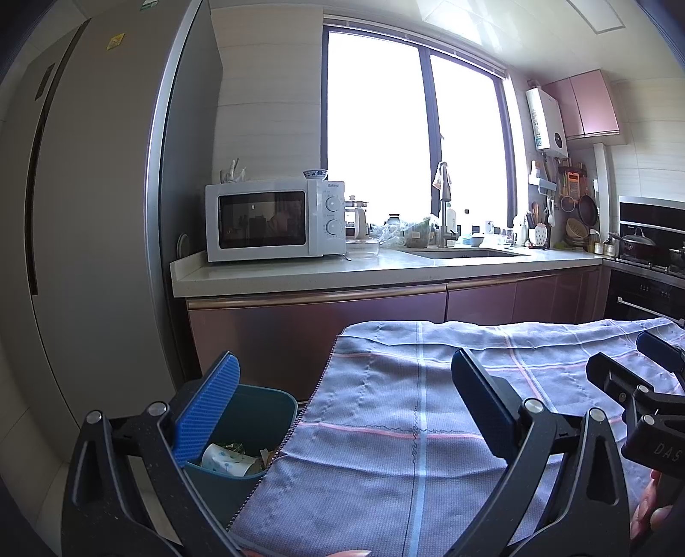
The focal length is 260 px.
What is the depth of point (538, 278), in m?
0.880
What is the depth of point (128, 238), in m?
0.427
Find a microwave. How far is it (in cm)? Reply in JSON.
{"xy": [289, 217], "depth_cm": 79.6}
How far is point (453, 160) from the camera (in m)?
1.479
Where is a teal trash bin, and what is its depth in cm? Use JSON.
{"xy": [257, 416], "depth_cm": 38.8}
